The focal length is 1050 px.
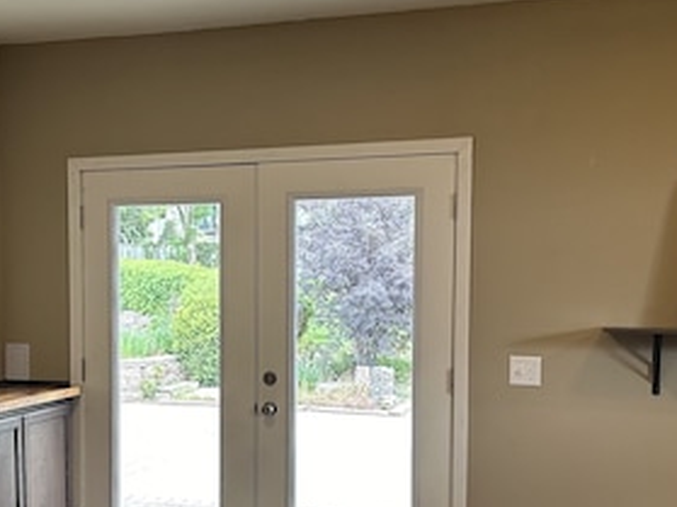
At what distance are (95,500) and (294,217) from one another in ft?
5.63

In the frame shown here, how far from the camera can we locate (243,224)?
482 centimetres

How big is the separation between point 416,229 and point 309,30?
1020 millimetres

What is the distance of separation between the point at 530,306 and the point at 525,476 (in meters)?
0.72

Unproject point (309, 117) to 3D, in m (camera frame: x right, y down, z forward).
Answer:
(-0.14, -0.60, 4.78)

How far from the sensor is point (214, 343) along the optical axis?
4.87 m

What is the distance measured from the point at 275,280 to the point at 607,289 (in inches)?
55.3

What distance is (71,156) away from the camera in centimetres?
508

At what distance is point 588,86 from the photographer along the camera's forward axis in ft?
14.8

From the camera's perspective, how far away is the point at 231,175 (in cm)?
485

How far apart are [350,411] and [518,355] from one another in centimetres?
76

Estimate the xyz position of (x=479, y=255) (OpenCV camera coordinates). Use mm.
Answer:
(582, 16, 4563)

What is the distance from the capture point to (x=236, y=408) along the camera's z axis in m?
4.82

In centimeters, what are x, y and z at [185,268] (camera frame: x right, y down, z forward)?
(-72, 7, 492)

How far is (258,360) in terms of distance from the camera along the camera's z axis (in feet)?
15.7

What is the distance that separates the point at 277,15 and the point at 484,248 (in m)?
1.36

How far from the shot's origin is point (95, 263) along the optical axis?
5036 mm

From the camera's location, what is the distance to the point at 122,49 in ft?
16.5
